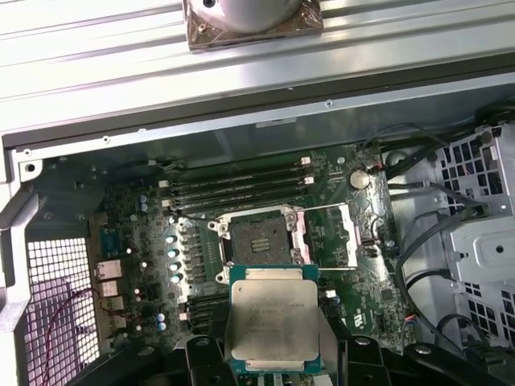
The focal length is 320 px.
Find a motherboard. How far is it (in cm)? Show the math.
Pixel: (172, 229)
Edge pixels: (94, 272), (396, 245)
Size in pixels = sqrt((396 - 94)**2 + (272 - 245)**2) = 303 px
Physical size ~ 30.3 cm
Depth = focal length * physical size / size in pixels = 320 * 30.3 / 303 = 32.0 cm
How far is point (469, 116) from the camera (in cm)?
30.9
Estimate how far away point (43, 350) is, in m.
0.225
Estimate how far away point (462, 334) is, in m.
0.338
